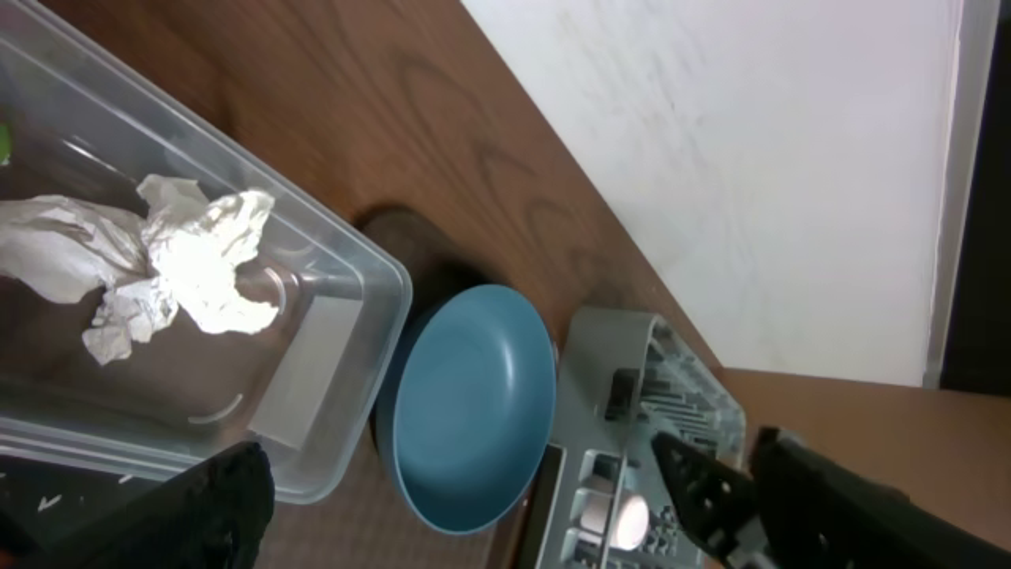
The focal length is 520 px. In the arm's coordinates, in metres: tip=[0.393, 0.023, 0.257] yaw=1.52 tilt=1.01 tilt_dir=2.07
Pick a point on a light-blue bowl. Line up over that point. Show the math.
Light-blue bowl: at (465, 408)
Going straight down, the gripper lands at: (80, 349)
Gap right in the image: about 0.280 m
Gap up in the image: about -0.080 m
Image right, in the arm's axes = (cos(yaw), sin(yaw)) = (cos(1.52), sin(1.52)) = (0.051, 0.999)
Image up, in the arm's axes = (-sin(yaw), cos(yaw)) = (-0.999, 0.051)
Move = gap right * image right + gap up * image up = 0.280 * (0.051, 0.999) + (-0.080) * (-0.999, 0.051) = (0.094, 0.276) m
Target = tip + move = (0.393, 0.023) + (0.094, 0.276) = (0.487, 0.299) m
Distance to move = sqrt(0.094^2 + 0.276^2) = 0.292 m
Lined up to begin with (within 0.02 m)? 0.292 >= 0.02, so no
